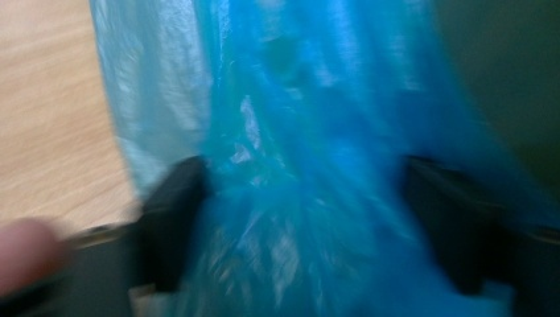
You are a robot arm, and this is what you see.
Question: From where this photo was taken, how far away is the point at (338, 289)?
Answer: roughly 3.3 in

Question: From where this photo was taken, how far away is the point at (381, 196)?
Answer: roughly 3.7 in

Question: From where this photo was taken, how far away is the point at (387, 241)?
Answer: roughly 3.5 in

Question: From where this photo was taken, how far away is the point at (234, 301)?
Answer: roughly 3.3 in

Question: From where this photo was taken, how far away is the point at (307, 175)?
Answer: roughly 3.8 in

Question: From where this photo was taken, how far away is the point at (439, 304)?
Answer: roughly 3.2 in

